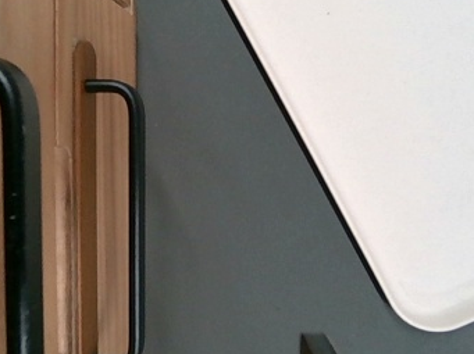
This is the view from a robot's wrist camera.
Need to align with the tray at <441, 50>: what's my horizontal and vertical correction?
right: 0.202 m and up: 0.102 m
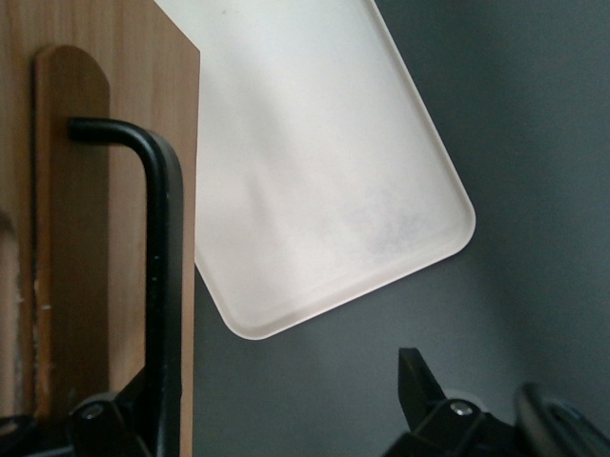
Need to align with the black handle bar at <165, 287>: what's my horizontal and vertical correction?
left: 0.033 m and up: 0.042 m
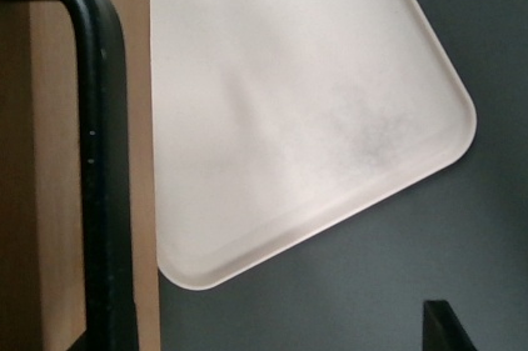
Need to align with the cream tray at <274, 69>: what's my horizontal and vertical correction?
left: 0.016 m and up: 0.082 m
